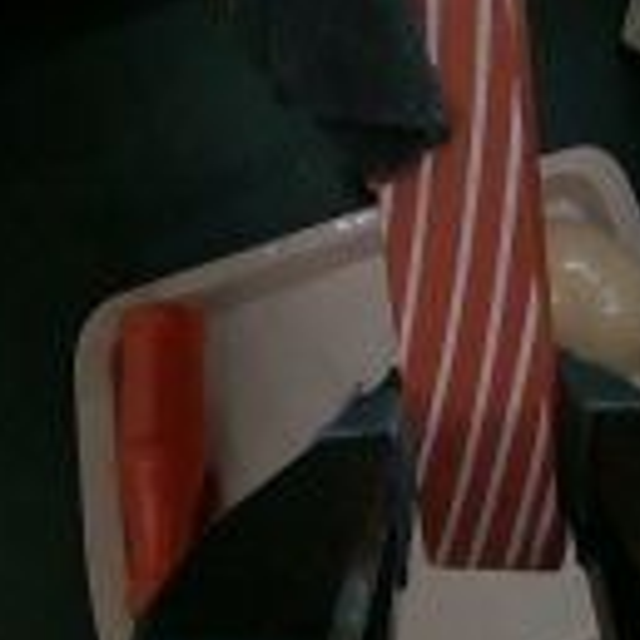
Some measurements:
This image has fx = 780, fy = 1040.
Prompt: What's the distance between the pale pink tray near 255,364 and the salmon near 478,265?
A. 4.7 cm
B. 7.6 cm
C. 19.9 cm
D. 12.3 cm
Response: C.

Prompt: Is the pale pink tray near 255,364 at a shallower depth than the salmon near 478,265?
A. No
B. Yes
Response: A.

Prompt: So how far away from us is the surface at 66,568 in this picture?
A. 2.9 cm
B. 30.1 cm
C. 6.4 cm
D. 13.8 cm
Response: B.

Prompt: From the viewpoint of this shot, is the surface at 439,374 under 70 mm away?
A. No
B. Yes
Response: A.

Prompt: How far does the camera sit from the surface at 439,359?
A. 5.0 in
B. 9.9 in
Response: A.

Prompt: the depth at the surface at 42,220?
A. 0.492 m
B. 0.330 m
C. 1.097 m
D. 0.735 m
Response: B.

